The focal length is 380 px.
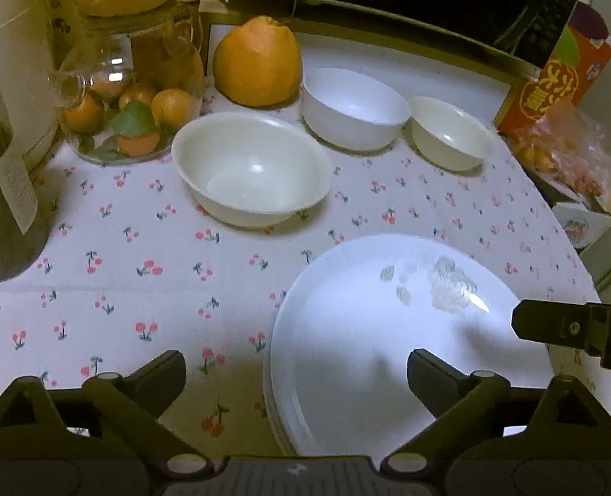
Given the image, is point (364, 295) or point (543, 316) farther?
point (364, 295)

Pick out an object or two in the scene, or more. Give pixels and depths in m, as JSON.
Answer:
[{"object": "table", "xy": [123, 288], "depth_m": 0.215}, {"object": "stacked plates", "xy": [380, 348], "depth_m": 0.214}]

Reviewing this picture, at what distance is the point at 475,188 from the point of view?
38.2cm

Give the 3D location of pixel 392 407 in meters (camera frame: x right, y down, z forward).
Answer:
(0.050, 0.090, 0.194)

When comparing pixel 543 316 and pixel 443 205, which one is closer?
pixel 543 316

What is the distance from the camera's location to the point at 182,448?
0.062 metres

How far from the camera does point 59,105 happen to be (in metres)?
0.230

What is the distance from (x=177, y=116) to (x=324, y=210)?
0.492 feet

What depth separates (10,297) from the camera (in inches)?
7.44

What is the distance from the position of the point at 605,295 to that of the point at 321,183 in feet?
2.785

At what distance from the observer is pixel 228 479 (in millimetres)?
52

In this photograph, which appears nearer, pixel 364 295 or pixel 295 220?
pixel 364 295

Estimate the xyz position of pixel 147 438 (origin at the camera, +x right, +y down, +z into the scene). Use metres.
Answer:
(-0.032, 0.039, 0.064)

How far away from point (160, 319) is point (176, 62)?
0.741ft

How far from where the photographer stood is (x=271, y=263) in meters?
0.254

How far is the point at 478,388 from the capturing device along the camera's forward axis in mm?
86

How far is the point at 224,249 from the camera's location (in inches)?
9.90

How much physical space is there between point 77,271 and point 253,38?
265 millimetres
